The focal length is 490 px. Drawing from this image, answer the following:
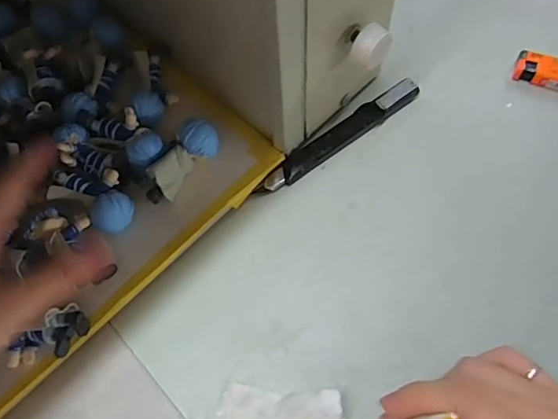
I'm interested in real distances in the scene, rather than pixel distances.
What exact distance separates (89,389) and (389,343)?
0.591 ft

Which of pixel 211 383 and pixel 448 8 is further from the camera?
pixel 448 8

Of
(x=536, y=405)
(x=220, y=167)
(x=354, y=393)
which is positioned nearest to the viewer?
(x=536, y=405)

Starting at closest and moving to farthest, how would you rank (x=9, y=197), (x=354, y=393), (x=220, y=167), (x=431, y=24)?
1. (x=9, y=197)
2. (x=354, y=393)
3. (x=220, y=167)
4. (x=431, y=24)

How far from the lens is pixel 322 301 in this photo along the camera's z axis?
0.307 metres

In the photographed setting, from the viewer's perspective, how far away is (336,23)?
0.297 metres

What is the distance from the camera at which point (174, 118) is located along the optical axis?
1.143 feet

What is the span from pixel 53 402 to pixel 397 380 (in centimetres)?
20.1

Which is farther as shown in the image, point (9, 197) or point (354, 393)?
point (354, 393)

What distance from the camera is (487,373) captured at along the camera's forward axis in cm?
25.3

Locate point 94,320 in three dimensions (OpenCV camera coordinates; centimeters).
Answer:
(-11.1, 6.6, 29.1)

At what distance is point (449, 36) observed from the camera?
0.391 metres

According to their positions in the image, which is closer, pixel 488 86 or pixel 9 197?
pixel 9 197

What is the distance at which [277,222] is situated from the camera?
12.83 inches

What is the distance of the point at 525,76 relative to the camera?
361 mm

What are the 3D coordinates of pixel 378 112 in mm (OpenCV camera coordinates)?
(71, -71, 351)

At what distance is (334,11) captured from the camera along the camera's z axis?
0.952ft

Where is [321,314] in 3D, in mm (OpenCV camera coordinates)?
(26, 64, 304)

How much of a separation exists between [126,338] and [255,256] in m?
0.094

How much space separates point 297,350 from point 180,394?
0.239ft

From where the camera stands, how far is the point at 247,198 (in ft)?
1.090

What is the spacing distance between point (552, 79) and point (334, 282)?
217mm

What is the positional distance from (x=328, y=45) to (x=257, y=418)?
0.224 meters
